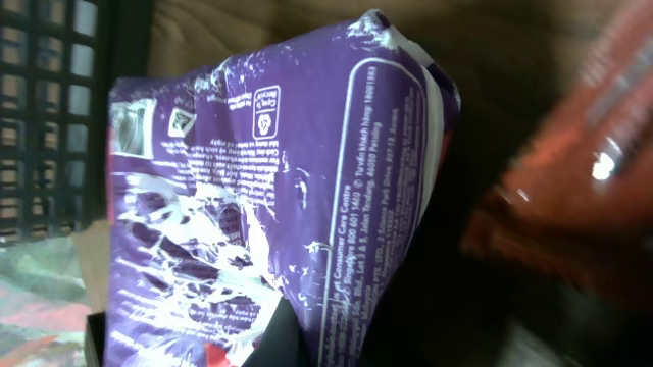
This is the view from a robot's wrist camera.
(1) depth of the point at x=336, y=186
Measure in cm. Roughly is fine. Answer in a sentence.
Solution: The distance from the camera to the point at x=336, y=186 is 6 cm.
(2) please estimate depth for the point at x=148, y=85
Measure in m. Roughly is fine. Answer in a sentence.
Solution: Along the camera's viewing axis, the point at x=148, y=85 is 0.10 m out.
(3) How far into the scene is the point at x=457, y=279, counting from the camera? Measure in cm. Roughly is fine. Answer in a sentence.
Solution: The camera is separated from the point at x=457, y=279 by 10 cm.
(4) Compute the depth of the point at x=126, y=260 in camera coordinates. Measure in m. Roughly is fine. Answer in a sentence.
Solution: Looking through the camera, the point at x=126, y=260 is about 0.11 m away.
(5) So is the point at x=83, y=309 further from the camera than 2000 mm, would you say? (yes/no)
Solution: No
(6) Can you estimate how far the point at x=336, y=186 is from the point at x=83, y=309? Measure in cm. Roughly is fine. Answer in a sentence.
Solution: In the real scene, the point at x=83, y=309 and the point at x=336, y=186 are separated by 101 cm, point to point.
